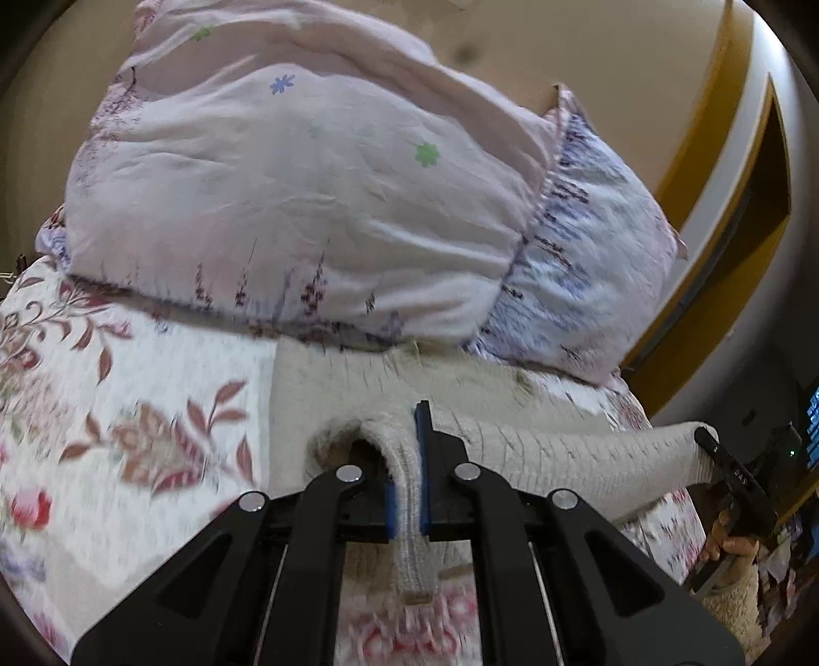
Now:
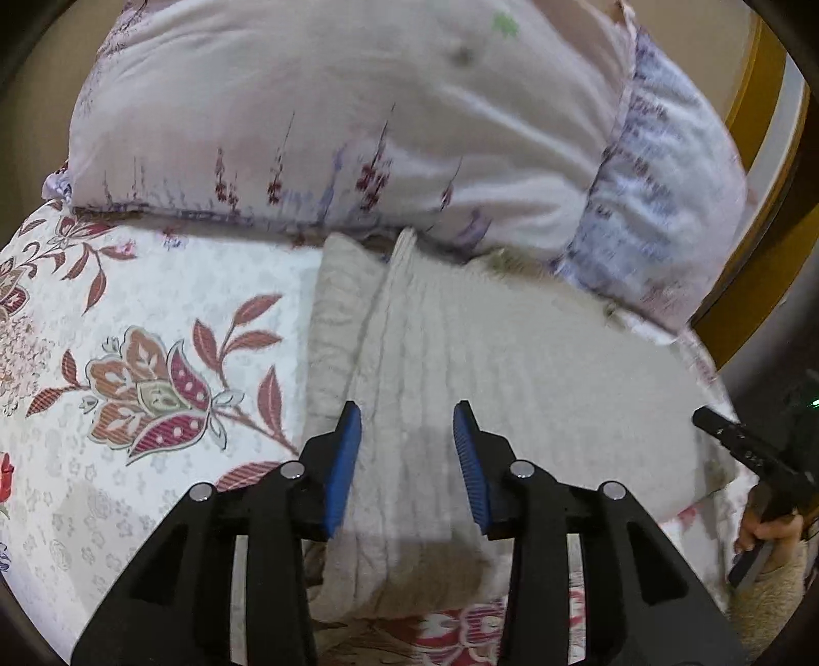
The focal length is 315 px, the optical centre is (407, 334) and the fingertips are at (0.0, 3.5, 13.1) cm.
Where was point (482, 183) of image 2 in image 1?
[399, 291]
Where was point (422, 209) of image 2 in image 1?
[352, 313]
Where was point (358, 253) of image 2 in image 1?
[302, 350]
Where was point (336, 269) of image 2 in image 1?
[287, 365]
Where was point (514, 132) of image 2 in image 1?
[427, 249]
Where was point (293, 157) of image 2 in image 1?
[254, 275]
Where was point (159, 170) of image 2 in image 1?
[151, 270]
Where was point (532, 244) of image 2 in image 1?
[443, 333]
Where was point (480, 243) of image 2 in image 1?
[399, 334]
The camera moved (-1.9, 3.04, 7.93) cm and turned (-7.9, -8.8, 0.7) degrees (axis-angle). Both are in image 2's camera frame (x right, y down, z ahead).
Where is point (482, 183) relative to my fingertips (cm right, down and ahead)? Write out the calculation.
Same point in image 1: (399, 291)
Lens distortion: too large to triangulate
Depth by eye ≈ 21.4 cm
Right of the camera ≈ 5.7 cm
Down from the camera ≈ -11.5 cm
Offset = (right, down, depth) - fingertips = (5.7, -11.5, 21.4) - (0.0, 3.5, 13.1) = (5.7, -15.0, 8.3) cm
Would the fingertips close on that exact spot? no
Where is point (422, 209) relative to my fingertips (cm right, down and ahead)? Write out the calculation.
Same point in image 1: (352, 313)
Lens distortion: too large to triangulate
Depth by eye ≈ 21.7 cm
Right of the camera ≈ 1.1 cm
Down from the camera ≈ -9.1 cm
Offset = (right, down, depth) - fingertips = (1.1, -9.1, 21.7) - (0.0, 3.5, 13.1) = (1.1, -12.6, 8.6) cm
Would the fingertips close on that exact spot? no
